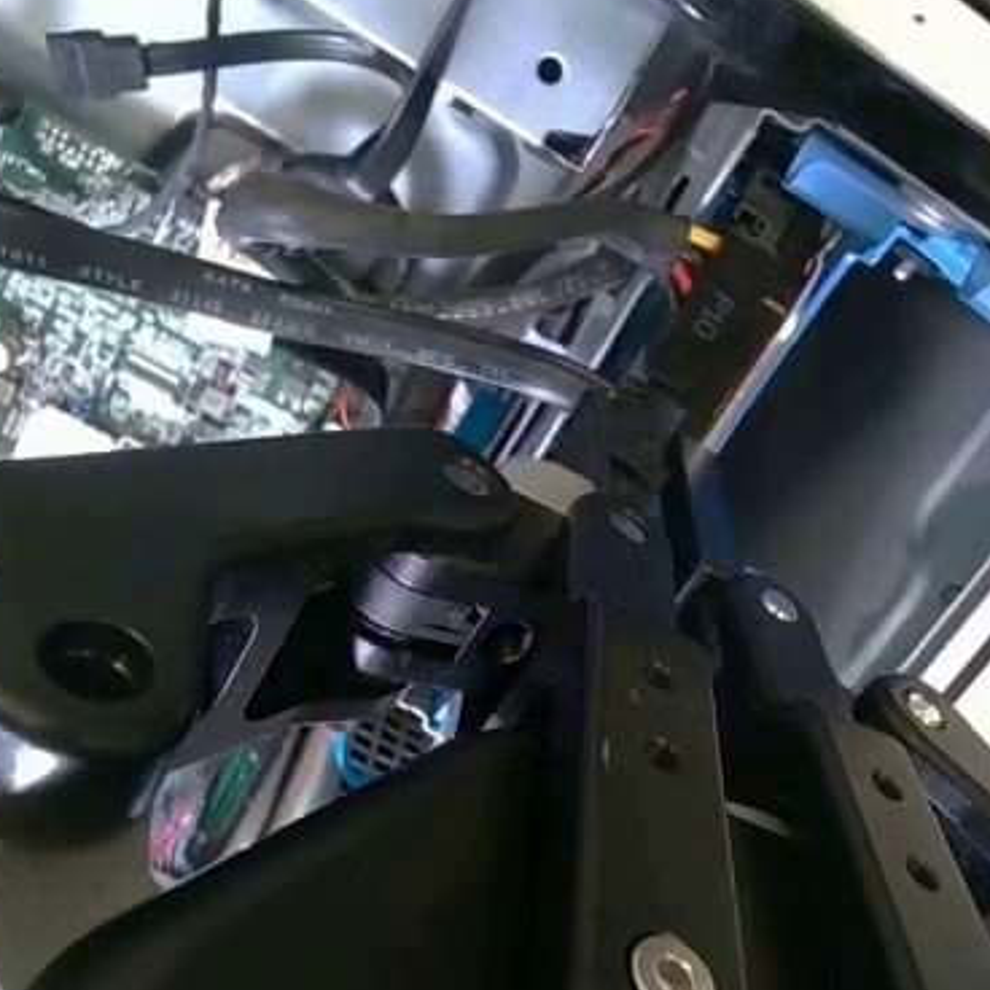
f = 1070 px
1. Is the width of the small black connector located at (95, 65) under 0.9 cm?
no
2. Tell me which way the small black connector should move sideways to be centred in the frame.
right
